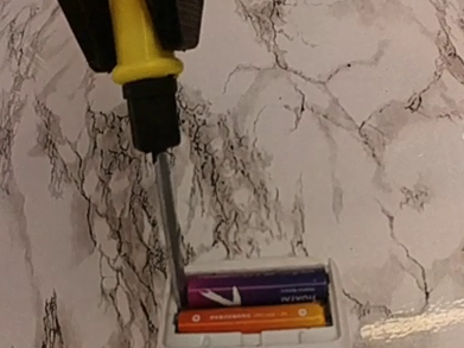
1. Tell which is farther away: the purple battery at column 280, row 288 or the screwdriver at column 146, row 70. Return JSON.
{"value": "purple battery"}
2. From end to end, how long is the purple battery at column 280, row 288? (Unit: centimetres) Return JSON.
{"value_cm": 4.2}
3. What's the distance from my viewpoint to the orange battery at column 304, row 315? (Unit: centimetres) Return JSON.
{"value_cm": 11.1}
